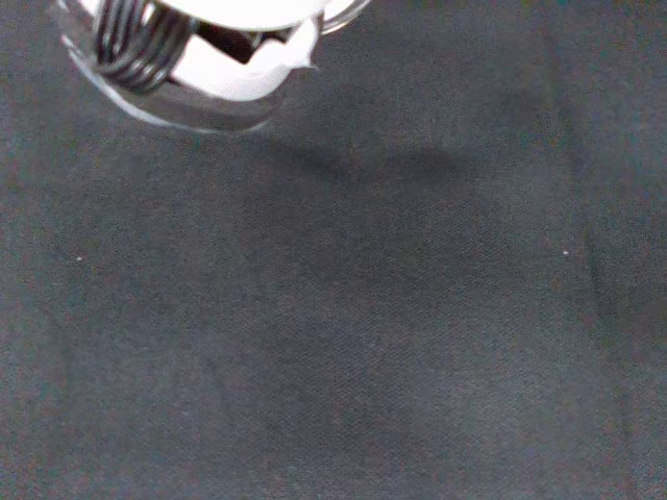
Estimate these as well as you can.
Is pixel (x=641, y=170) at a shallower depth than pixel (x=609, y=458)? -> no
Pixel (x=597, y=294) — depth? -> 0.161 metres
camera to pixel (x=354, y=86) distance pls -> 0.188 metres
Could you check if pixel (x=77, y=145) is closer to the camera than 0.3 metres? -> yes
